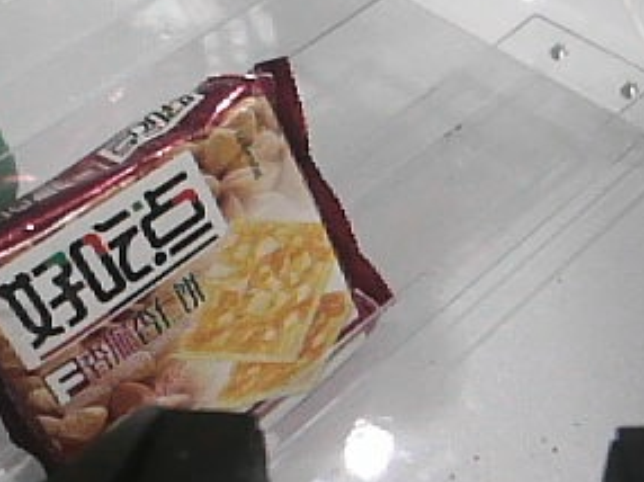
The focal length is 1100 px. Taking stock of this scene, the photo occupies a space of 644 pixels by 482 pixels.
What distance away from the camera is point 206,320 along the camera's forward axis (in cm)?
39.4

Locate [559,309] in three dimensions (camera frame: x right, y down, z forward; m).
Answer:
(0.101, 0.029, 0.461)

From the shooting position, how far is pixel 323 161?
1.768ft

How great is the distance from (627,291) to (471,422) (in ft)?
0.303

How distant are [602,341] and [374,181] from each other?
139 mm

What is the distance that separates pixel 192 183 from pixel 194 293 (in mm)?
39

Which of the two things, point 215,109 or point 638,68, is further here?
point 638,68

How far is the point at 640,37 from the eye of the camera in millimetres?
566

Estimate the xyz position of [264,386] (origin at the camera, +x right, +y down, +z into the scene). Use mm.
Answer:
(-21, 55, 422)

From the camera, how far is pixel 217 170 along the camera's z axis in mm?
379

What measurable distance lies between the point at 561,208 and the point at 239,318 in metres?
0.173

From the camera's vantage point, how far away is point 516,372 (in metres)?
0.443

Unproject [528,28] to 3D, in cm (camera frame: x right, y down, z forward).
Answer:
(11.0, -11.4, 58.4)

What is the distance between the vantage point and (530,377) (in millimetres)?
440

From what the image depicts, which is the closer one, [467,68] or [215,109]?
[215,109]

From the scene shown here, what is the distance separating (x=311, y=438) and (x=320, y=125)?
18.1 centimetres

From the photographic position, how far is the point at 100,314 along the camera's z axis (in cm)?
36.7

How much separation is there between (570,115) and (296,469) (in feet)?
0.742

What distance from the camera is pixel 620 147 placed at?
20.35 inches

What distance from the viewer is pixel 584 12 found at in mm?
587
